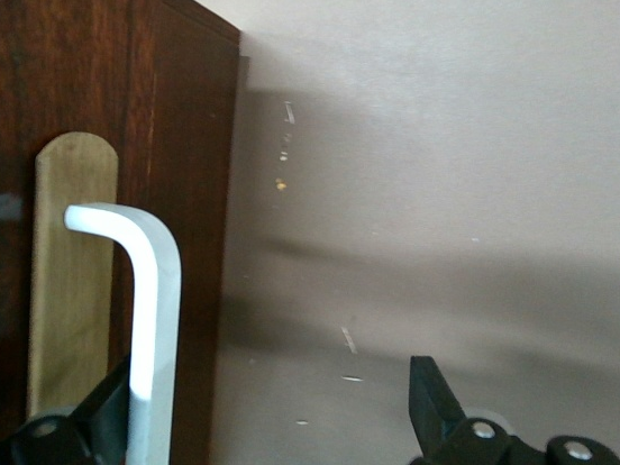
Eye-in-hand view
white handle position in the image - (152, 309)
